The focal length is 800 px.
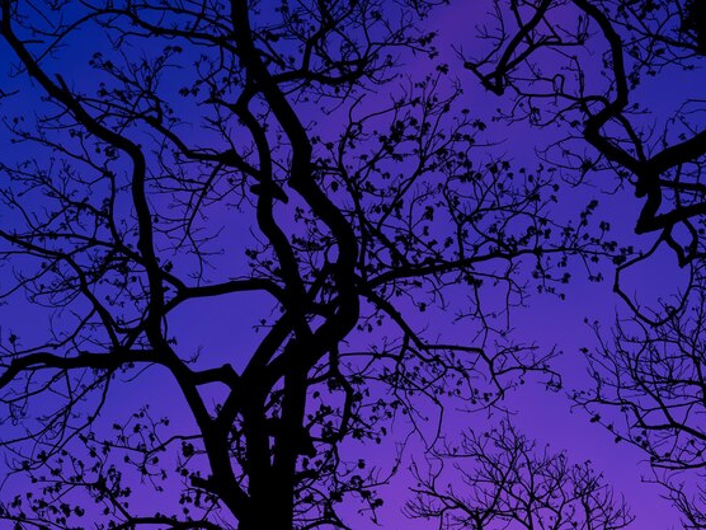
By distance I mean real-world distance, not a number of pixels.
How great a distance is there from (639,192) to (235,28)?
5064mm

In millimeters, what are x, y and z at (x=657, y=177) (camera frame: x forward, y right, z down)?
(7145, 2745, -791)

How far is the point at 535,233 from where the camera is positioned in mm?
10953

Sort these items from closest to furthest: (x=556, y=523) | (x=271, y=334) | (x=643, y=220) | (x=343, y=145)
1. (x=643, y=220)
2. (x=271, y=334)
3. (x=343, y=145)
4. (x=556, y=523)

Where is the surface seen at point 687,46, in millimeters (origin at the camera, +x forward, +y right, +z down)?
(7795, 3296, -2152)

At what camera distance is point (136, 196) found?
915cm

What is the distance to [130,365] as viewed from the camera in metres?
10.4

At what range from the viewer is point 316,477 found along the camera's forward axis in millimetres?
9014

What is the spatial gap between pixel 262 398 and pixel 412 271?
121 inches

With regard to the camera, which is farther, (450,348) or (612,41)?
(450,348)

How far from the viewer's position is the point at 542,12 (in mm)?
8358

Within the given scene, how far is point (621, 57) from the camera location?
753cm

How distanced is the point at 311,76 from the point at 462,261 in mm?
3139

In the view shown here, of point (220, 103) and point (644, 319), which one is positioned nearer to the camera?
point (644, 319)

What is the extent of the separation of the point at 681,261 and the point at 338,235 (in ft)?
12.0

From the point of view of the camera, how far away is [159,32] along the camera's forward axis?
32.4 feet

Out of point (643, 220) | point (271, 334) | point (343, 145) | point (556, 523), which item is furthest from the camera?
point (556, 523)

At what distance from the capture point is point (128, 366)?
34.4 ft

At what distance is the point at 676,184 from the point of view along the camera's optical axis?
785 centimetres

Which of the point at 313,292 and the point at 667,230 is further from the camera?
the point at 313,292

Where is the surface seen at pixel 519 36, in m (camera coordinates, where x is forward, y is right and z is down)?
(8.29, 1.74, -2.39)

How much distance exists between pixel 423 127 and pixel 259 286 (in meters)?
3.67

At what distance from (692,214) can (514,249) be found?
3.91 metres
